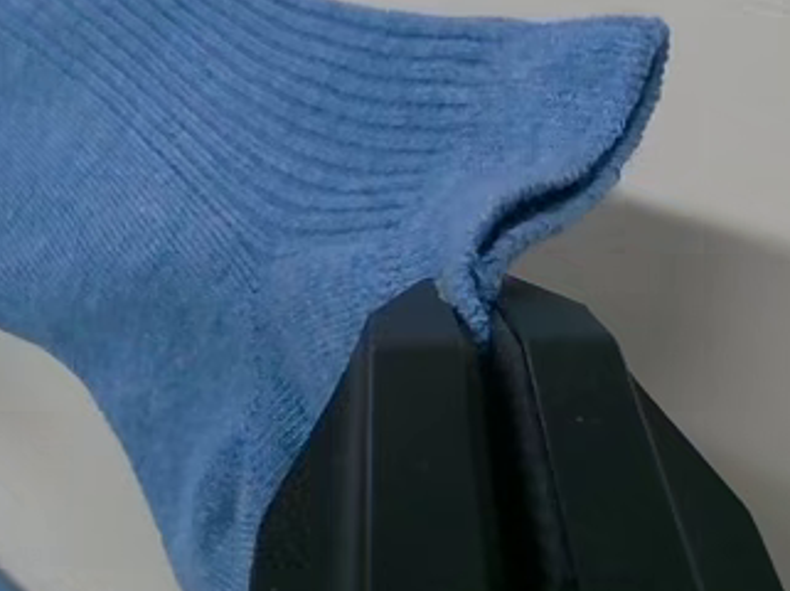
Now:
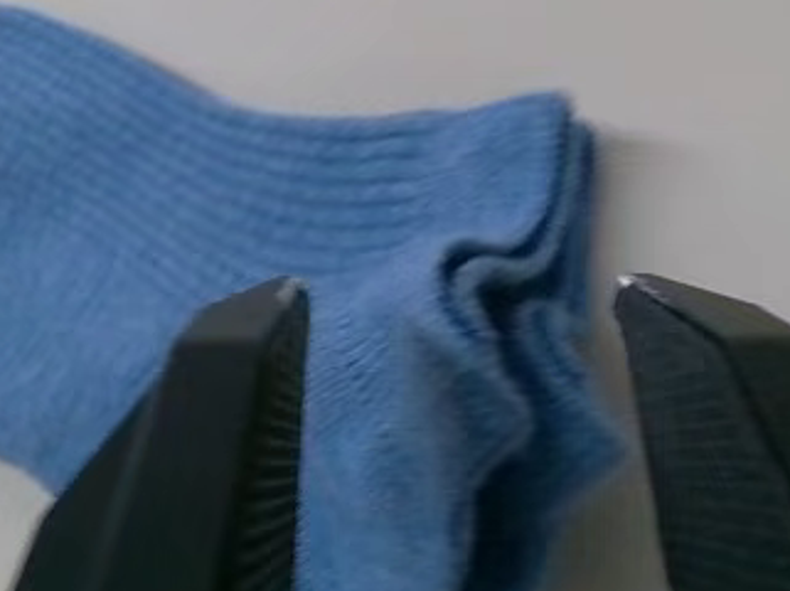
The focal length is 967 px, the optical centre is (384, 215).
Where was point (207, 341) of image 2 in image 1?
on the gripper
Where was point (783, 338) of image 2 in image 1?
on the gripper
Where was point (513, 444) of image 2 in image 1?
moved
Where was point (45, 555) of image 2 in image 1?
on the gripper
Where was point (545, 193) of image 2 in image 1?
moved
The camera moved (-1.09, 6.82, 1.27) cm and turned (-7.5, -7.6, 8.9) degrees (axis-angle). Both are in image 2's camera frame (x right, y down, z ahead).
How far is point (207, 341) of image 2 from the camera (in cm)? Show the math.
Match in image 1: it moves with the camera, so can't triangulate
Depth by eye ≈ 7.7 cm
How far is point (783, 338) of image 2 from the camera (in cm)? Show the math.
Match in image 1: it moves with the camera, so can't triangulate
Depth by eye ≈ 7.6 cm
